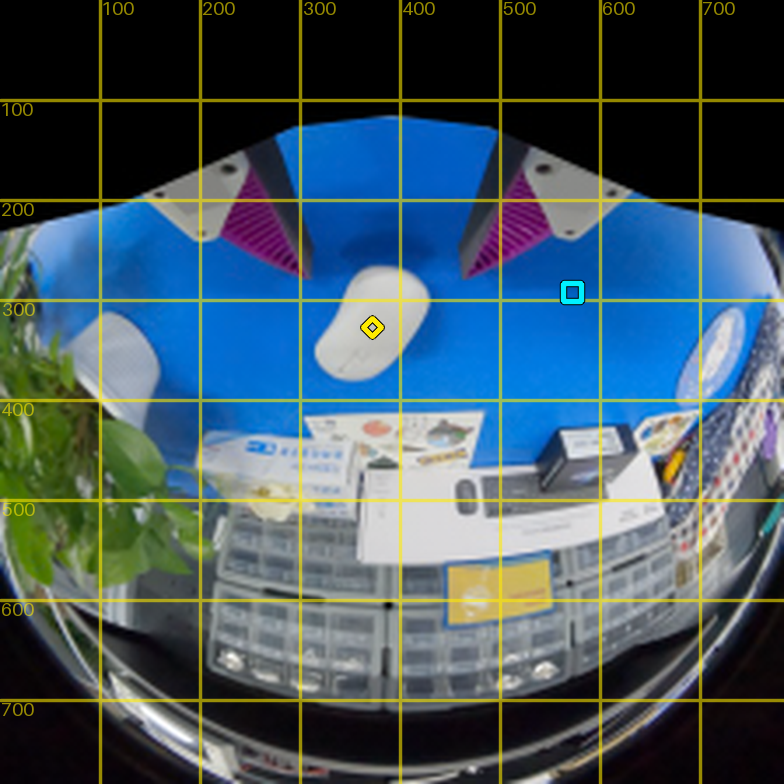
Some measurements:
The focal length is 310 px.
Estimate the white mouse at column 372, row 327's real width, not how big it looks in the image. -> I'd put it at 60 mm.
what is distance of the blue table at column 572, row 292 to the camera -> Depth: 220 mm.
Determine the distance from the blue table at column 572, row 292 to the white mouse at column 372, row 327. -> Around 174 mm, point to point.
